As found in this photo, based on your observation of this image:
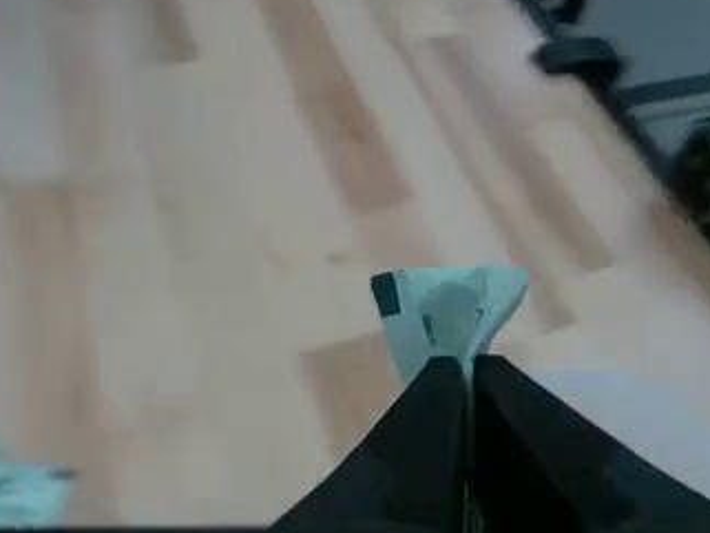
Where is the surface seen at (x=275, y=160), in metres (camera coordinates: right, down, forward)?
(-0.044, -0.060, 0.410)

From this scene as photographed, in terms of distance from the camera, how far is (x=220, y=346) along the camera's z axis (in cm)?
33.5

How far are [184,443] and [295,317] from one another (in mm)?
77

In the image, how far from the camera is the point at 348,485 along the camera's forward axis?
67 mm

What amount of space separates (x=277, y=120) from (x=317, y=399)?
18.6cm

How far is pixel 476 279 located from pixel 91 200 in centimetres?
31.6

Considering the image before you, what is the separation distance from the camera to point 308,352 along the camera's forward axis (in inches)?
13.16

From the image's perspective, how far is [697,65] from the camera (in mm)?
1811

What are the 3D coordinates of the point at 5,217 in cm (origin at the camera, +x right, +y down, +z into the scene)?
(-17.7, -2.5, 37.8)

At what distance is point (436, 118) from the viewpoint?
439mm

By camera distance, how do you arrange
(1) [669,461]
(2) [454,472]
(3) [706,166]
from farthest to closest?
(3) [706,166], (1) [669,461], (2) [454,472]

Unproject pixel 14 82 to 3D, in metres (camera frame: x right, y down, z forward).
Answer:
(-0.202, -0.109, 0.441)

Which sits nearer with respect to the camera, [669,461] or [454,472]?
[454,472]

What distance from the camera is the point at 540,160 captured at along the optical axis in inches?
16.48

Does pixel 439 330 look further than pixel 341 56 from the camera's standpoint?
No

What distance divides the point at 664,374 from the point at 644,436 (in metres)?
0.04

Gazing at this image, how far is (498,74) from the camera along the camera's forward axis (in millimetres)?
469

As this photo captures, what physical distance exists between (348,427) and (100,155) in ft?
0.70

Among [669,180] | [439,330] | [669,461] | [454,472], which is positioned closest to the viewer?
[454,472]

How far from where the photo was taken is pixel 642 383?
1.069 ft

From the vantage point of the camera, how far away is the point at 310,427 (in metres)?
0.31

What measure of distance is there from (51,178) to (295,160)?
0.13 m

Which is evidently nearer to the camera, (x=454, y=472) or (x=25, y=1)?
(x=454, y=472)
